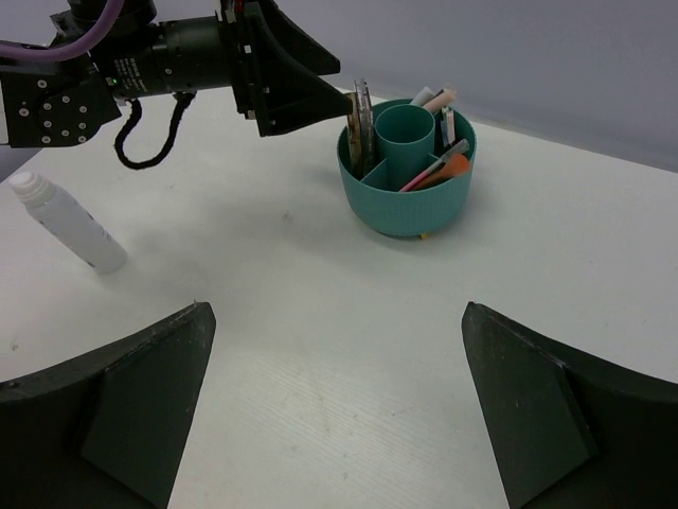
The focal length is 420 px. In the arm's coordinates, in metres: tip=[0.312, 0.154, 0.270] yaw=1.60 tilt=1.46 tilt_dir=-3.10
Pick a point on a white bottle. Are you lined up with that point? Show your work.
White bottle: at (69, 223)
Going straight down, the gripper lands at: (380, 448)
Offset right in the image ≈ -0.321 m
Offset up in the image ≈ 0.216 m
Image right, in the arm's axes = (cos(yaw), sin(yaw)) = (cos(1.60), sin(1.60)) = (-0.029, 1.000)
Image up, in the arm's axes = (-sin(yaw), cos(yaw)) = (-1.000, -0.029)
Move = offset right × image right + offset up × image up = -0.321 × (-0.029, 1.000) + 0.216 × (-1.000, -0.029) = (-0.207, -0.327) m
Target = tip + move = (0.312, 0.154) + (-0.207, -0.327) = (0.105, -0.173) m
Distance to move = √((-0.207)² + (-0.327)²) = 0.387 m
Lined up (within 0.02 m)? 0.387 ≥ 0.02, so no
